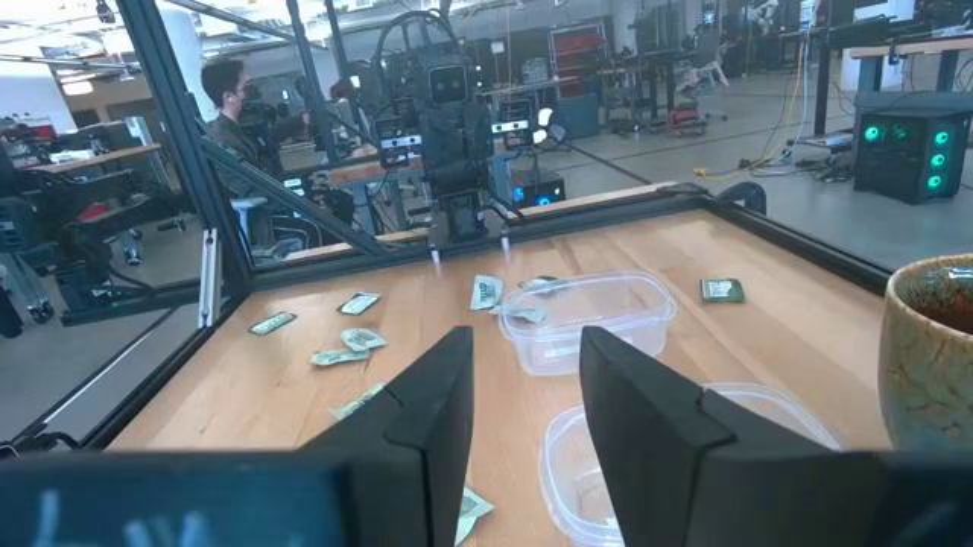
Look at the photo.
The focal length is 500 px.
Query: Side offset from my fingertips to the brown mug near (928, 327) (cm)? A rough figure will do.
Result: 18 cm to the right.
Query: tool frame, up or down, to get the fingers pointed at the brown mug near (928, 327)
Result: Down.
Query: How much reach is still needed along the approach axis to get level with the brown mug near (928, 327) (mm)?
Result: ~95 mm.
